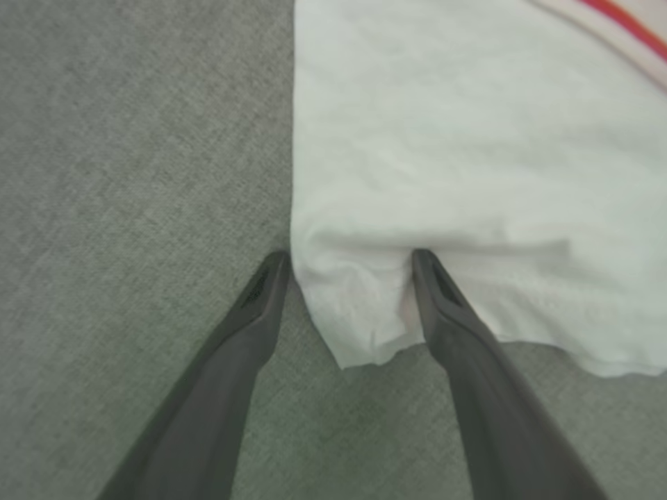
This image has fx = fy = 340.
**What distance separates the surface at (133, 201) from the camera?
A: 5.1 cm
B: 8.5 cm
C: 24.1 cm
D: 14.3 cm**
B: 8.5 cm

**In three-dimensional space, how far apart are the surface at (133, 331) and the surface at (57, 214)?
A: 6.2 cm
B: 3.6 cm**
B: 3.6 cm

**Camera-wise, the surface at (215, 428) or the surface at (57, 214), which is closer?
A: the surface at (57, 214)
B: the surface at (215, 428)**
B: the surface at (215, 428)

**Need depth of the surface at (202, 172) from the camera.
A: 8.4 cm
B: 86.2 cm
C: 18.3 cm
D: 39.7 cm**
A: 8.4 cm

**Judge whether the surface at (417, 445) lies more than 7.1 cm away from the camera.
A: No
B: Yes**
B: Yes

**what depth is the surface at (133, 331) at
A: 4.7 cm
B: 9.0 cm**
B: 9.0 cm

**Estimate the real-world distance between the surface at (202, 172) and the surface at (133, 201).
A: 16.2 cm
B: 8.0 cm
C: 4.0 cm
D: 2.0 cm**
D: 2.0 cm

